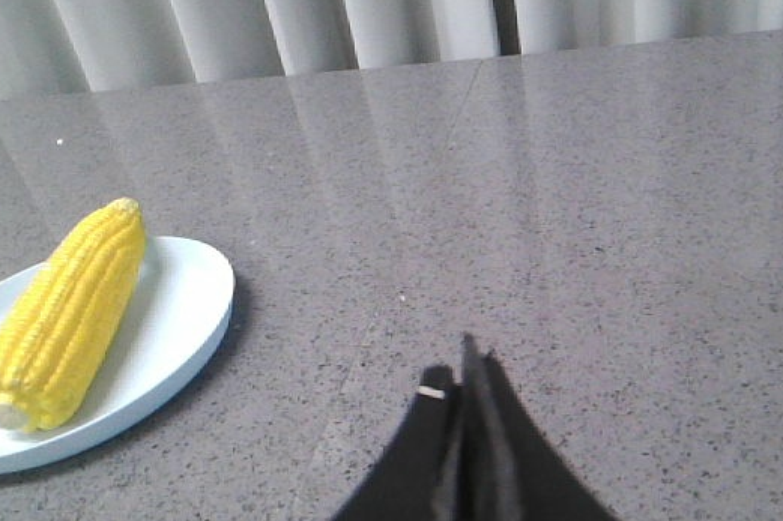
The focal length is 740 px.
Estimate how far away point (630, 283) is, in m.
0.402
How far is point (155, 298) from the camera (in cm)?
46.1
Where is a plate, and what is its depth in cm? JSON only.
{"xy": [175, 323], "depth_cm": 43.1}
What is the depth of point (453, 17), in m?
0.762
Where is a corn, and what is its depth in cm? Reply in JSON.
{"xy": [38, 365], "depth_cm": 36.1}
